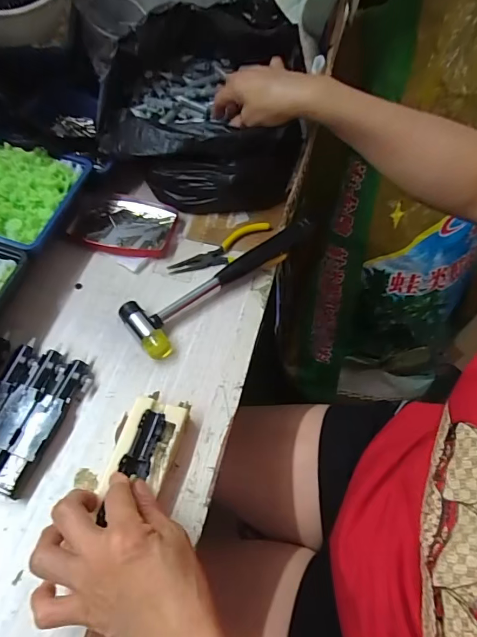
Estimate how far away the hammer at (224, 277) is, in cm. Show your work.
Edge pixels: (121, 319), (311, 229)
Actual span across the line of sight: about 21.9 cm
Span in the image = sqrt((311 - 121)^2 + (319 - 229)^2) = 210 px
Focal length: about 420 px
Distance from the camera = focal length * actual span / span in the image = 420 * 21.9 / 210 = 43.8 cm
